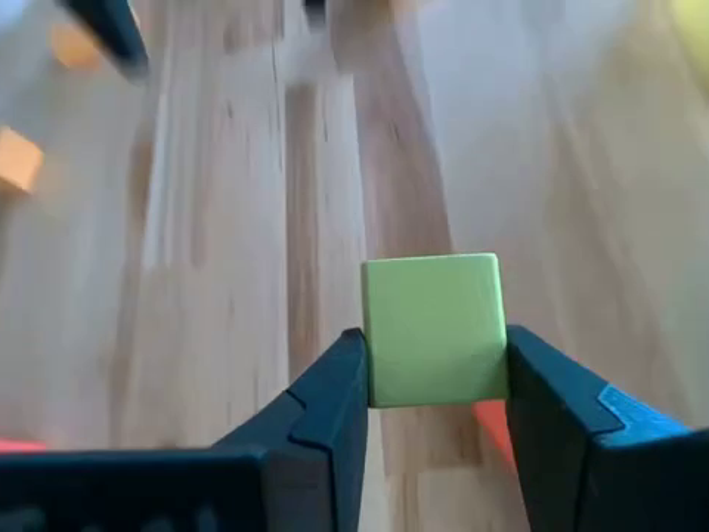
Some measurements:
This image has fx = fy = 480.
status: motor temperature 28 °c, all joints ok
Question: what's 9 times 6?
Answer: it's 54

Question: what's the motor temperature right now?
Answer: the motor temperature is 28 °c.

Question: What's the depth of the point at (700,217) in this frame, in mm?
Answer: 227 millimeters.

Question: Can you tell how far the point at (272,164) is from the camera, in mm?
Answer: 292 millimeters.

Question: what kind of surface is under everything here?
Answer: there's a wooden surface with a striped grain under everything.

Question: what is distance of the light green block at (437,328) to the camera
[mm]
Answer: 97 millimeters.

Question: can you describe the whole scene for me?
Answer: a dark gripper is holding a light green cube above a wooden surface. there's an orange block off to the left, and some blurry dark, red and yellowish things sit around the edges.

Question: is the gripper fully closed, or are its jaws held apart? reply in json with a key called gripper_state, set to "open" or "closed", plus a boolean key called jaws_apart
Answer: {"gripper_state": "closed", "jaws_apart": true}

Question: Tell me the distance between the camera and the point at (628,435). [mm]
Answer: 58 millimeters.

